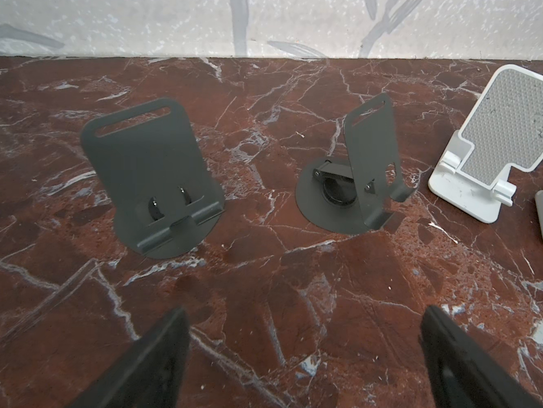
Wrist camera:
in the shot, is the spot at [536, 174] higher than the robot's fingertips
Yes.
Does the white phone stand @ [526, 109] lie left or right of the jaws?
Right.
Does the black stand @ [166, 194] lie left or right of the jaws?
Left.
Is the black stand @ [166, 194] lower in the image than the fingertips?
No.
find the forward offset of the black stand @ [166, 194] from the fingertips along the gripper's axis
9.5 centimeters.
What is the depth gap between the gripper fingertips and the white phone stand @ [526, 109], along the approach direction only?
15.6 centimeters.
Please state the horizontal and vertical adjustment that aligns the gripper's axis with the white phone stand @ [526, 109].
Right: 18.0 centimeters; up: 2.5 centimeters.
